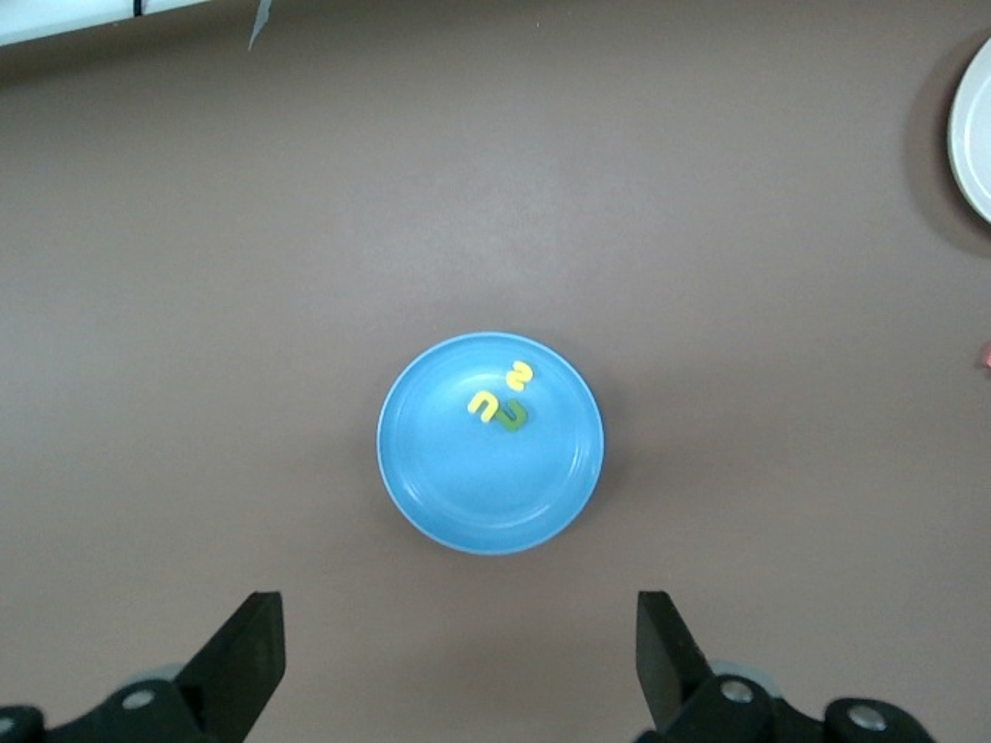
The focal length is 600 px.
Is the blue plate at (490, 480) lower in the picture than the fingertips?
No.
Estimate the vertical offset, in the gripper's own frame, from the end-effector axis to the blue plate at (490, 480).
63mm down.
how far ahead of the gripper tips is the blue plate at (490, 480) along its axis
About 376mm.
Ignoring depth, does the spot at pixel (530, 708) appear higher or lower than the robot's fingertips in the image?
Lower.
